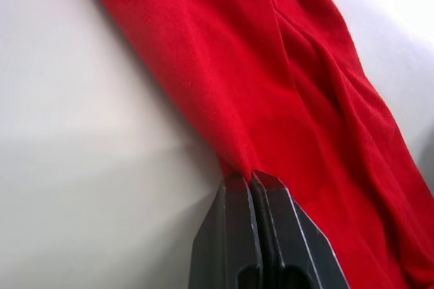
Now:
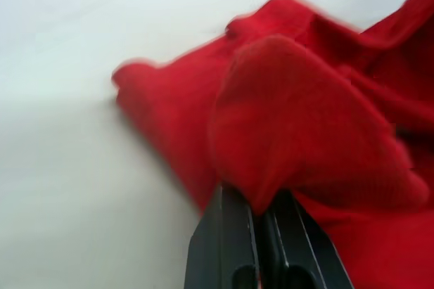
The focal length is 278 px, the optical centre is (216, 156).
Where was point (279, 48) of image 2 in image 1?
moved
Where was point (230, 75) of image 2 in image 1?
moved
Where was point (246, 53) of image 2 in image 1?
moved
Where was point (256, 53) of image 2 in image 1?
moved
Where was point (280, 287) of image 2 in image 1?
on the gripper
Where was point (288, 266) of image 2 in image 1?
on the gripper
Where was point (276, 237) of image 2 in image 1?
on the gripper
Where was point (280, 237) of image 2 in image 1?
on the gripper
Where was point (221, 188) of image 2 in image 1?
on the gripper
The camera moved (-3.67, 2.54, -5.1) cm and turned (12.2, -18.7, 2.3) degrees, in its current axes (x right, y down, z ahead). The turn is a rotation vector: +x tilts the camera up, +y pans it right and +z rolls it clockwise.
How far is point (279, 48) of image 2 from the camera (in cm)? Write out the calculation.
Match in image 1: it moved, so can't triangulate
Depth ≈ 6.3 cm
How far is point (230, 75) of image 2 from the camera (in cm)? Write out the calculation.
Match in image 1: it moved, so can't triangulate
Depth ≈ 7.6 cm
